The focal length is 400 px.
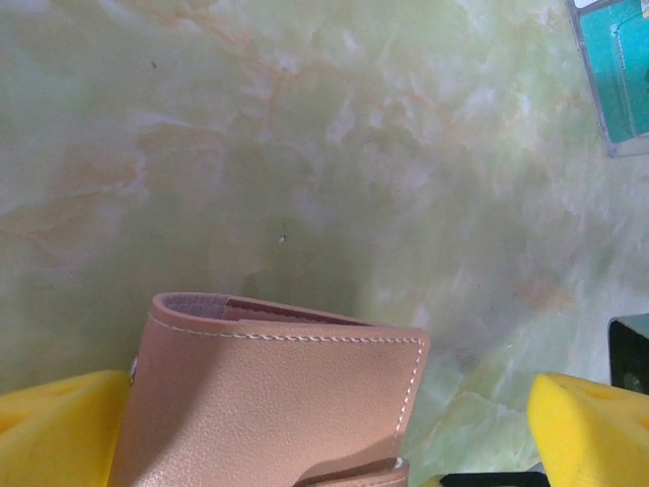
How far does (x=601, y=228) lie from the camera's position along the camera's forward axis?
26.0cm

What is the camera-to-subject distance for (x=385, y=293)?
5.80 inches

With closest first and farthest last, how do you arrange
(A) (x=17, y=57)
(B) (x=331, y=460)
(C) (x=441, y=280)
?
(A) (x=17, y=57) → (B) (x=331, y=460) → (C) (x=441, y=280)

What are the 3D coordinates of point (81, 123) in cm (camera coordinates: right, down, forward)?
(-5.1, -2.5, 8.3)

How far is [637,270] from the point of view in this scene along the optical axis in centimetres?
31.9

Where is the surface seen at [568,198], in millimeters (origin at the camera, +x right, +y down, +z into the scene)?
(138, -25, 224)

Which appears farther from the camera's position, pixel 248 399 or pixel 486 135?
pixel 486 135

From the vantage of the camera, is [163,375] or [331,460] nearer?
[163,375]

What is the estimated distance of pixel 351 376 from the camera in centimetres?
10.2

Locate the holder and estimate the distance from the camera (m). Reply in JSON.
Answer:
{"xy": [274, 406], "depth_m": 0.090}

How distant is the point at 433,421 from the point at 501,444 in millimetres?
77

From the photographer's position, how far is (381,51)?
12.7 centimetres

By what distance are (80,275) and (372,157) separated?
0.090m

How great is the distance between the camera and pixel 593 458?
72 millimetres

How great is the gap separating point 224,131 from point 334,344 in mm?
60

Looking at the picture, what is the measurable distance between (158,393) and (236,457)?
24 mm

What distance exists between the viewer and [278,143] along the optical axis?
11.1cm

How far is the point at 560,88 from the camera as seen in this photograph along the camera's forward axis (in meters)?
0.198
